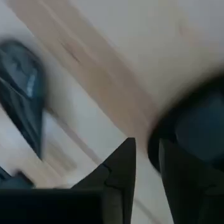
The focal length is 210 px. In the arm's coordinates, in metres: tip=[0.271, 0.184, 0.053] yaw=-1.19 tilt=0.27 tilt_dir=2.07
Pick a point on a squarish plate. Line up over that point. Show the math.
Squarish plate: at (223, 135)
Where the gripper would land: (161, 110)
Offset right in the image ≈ 0.044 m
Offset up in the image ≈ -0.010 m
Image right, in the arm's axes = (cos(yaw), sin(yaw)) = (cos(-1.19), sin(-1.19)) = (0.372, -0.928)
Image up, in the arm's axes = (-sin(yaw), cos(yaw)) = (0.928, 0.372)
Move = offset right · image right + offset up · image up = 0.044 · (0.372, -0.928) + (-0.010) · (0.928, 0.372) = (0.007, -0.045) m
Target = tip + move = (0.271, 0.184) + (0.007, -0.045) = (0.278, 0.139) m
Length of the move = √(0.007² + (-0.045)²) = 0.046 m
Lined up to begin with (within 0.02 m)? 0.046 ≥ 0.02, so no
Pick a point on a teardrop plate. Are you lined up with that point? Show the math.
Teardrop plate: at (21, 85)
Where the gripper would land: (161, 110)
Offset right in the image ≈ -0.108 m
Offset up in the image ≈ 0.016 m
Image right, in the arm's axes = (cos(yaw), sin(yaw)) = (cos(-1.19), sin(-1.19)) = (0.372, -0.928)
Image up, in the arm's axes = (-sin(yaw), cos(yaw)) = (0.928, 0.372)
Move = offset right · image right + offset up · image up = -0.108 · (0.372, -0.928) + 0.016 · (0.928, 0.372) = (-0.025, 0.106) m
Target = tip + move = (0.271, 0.184) + (-0.025, 0.106) = (0.246, 0.290) m
Length of the move = √((-0.025)² + 0.106²) = 0.109 m
Lined up (within 0.02 m)? 0.109 ≥ 0.02, so no
